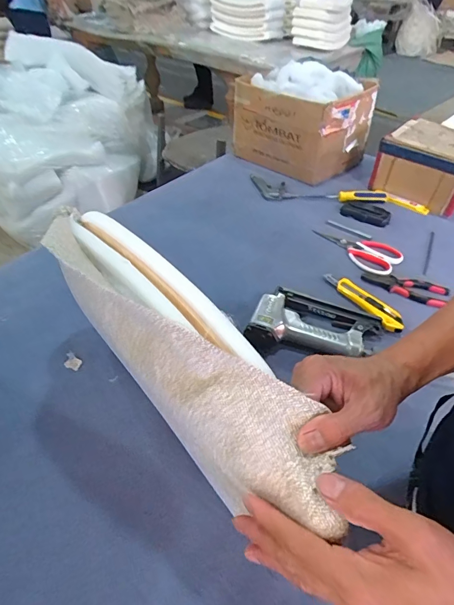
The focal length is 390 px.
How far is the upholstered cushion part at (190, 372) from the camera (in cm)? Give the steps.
Endpoints: (93, 212), (338, 542)
True span ≈ 39.1 cm
Span in pixels = √((338 - 93)² + (542 - 212)²) = 411 px
Distance from the camera = focal length × true span / span in pixels = 390 × 39.1 / 411 = 37.1 cm
